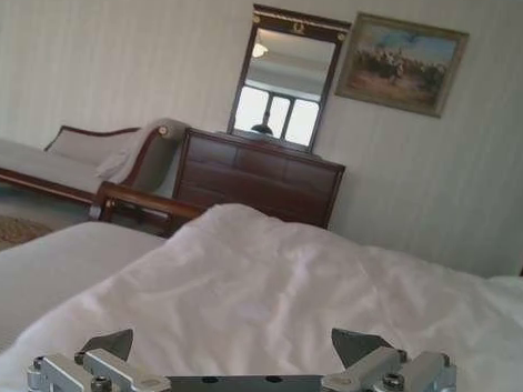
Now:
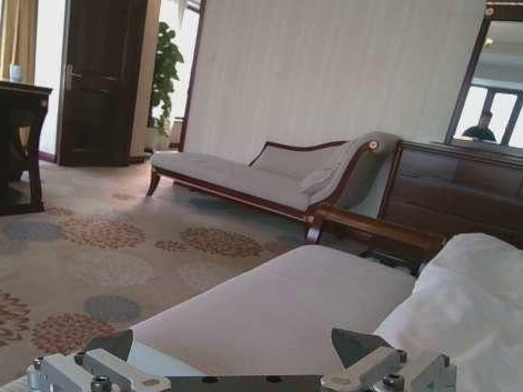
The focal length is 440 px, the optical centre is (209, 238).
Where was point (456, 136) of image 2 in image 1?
[236, 127]
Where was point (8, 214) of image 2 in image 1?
out of view
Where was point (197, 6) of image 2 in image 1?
out of view
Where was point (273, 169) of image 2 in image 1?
[70, 154]
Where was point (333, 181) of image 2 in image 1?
[127, 165]
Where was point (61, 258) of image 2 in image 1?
out of view
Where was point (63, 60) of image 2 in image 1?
out of view
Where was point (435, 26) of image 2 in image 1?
[216, 26]
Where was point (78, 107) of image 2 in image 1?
out of view
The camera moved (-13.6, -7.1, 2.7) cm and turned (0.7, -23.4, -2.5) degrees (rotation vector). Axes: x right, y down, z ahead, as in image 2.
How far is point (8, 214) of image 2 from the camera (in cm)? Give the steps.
Match in image 1: out of view, so can't triangulate
Estimated depth ≈ 269.1 cm
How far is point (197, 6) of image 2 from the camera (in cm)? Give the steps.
Match in image 1: out of view, so can't triangulate
Estimated depth ≈ 435.0 cm
